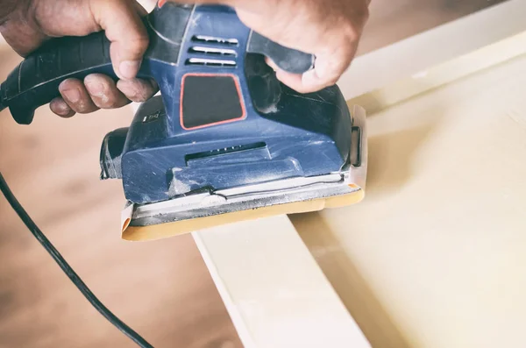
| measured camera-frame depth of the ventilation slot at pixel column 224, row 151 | 58 centimetres |
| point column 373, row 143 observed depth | 66 centimetres |
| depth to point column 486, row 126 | 65 centimetres |
